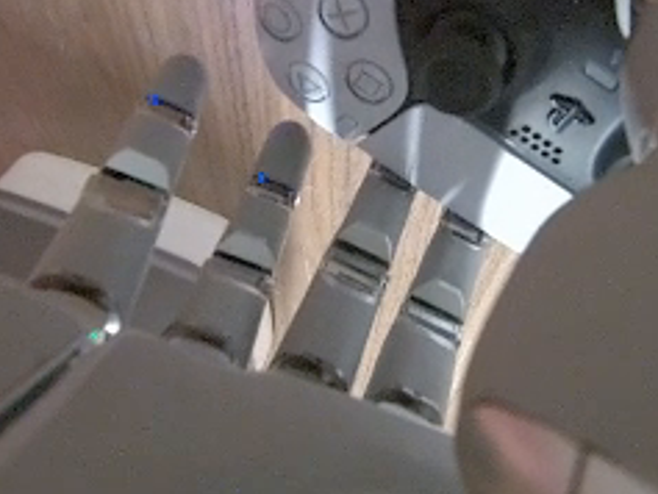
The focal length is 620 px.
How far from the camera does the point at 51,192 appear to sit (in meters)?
0.313

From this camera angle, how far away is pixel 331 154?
0.249 meters

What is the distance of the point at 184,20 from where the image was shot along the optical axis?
0.737ft

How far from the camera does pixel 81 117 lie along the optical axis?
0.302 metres

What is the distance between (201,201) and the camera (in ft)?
1.039

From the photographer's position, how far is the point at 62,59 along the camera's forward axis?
10.76 inches

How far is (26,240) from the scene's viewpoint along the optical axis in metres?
0.290

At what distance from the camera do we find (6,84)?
0.306 meters

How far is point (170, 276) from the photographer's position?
28.9 centimetres
